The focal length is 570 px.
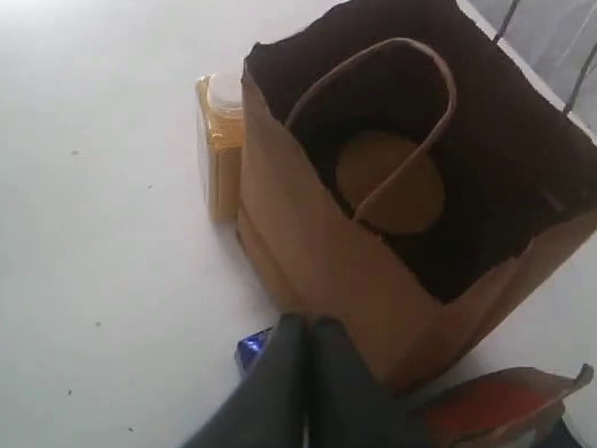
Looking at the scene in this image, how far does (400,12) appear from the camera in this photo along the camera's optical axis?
39.6cm

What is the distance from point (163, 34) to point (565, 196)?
564mm

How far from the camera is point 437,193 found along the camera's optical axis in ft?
1.470

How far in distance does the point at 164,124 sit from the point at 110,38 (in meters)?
0.161

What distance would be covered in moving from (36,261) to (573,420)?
1.711 ft

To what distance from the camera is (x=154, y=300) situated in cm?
54.7

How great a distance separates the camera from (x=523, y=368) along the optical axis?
49.1cm

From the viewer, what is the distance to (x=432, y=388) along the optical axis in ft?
1.709

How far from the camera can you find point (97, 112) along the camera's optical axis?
66.3 cm

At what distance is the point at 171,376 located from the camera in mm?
511

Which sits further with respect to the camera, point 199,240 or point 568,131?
point 199,240

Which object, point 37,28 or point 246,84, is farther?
point 37,28

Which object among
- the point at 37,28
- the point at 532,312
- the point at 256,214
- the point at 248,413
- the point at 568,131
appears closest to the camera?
the point at 248,413

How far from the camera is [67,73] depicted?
0.692 m

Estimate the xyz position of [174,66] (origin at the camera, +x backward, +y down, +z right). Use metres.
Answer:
(-0.716, -0.198, -0.155)

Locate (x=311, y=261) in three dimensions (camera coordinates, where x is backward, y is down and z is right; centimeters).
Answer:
(-38.8, 2.6, 0.9)

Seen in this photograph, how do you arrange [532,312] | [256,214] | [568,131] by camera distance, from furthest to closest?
1. [532,312]
2. [256,214]
3. [568,131]

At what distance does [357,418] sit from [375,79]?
383mm

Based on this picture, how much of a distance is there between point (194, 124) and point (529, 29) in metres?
0.535

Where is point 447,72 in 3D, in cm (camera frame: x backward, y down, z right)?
(-39.4, -10.6, 10.4)

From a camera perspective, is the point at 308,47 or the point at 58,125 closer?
the point at 308,47

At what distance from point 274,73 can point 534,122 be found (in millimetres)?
173

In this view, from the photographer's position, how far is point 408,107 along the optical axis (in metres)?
0.452
